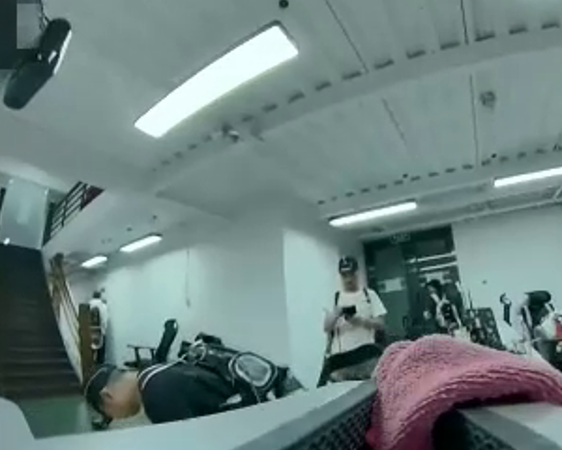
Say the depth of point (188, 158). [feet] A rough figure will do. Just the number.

10

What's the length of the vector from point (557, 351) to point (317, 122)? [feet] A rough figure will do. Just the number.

10

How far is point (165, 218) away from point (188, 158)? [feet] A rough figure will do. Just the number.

7

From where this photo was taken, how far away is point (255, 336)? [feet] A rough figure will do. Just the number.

12

